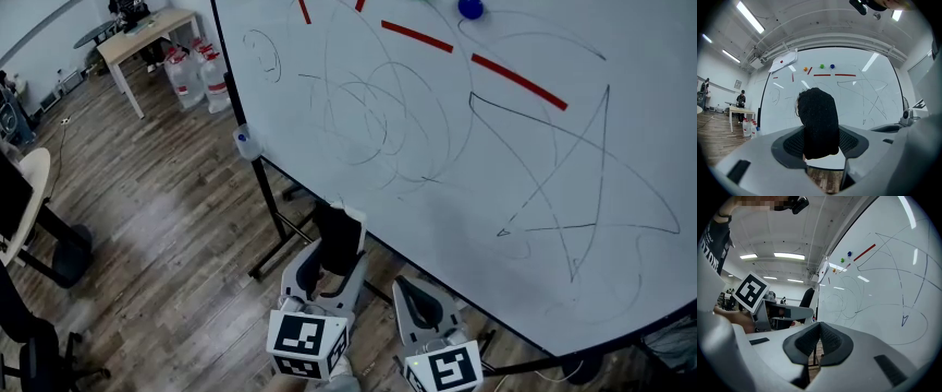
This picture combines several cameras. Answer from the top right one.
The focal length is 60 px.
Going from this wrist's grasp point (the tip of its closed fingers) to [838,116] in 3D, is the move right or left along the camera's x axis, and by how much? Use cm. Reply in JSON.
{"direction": "right", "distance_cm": 8.4}

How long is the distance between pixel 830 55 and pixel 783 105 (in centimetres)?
48.6

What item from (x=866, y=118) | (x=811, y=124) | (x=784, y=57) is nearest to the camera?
(x=811, y=124)

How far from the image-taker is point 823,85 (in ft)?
1.076

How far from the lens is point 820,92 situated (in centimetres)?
10.2

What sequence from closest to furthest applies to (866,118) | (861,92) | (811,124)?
(811,124)
(866,118)
(861,92)

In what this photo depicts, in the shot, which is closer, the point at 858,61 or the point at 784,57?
the point at 858,61

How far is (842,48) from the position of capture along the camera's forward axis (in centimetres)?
38.1

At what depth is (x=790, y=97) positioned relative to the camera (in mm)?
345

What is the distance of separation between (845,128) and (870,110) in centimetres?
29.7

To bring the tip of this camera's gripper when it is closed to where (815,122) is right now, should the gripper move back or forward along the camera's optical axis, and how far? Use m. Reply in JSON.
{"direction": "back", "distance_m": 0.028}

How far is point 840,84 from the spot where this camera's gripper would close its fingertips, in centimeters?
26.5

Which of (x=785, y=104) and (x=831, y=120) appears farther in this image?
(x=785, y=104)

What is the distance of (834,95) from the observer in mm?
305

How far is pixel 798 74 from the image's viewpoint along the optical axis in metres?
0.377

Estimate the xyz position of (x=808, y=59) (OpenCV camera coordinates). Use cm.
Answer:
(-8.5, -30.1, 40.0)

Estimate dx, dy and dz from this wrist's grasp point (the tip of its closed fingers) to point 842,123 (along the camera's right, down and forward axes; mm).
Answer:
(103, 79, 155)

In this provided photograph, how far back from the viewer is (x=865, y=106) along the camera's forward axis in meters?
0.262

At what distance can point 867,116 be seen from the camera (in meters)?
0.248

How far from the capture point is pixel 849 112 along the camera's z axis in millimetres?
271

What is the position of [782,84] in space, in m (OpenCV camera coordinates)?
(-0.276, -0.099, 0.384)

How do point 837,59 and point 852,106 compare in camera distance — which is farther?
point 837,59

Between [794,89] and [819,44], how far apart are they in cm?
153.5

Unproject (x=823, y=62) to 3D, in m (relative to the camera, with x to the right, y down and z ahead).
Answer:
(0.028, -0.241, 0.366)

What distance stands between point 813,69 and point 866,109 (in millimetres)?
402

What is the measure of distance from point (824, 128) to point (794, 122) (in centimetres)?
29.1

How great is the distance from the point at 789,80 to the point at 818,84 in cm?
22.0
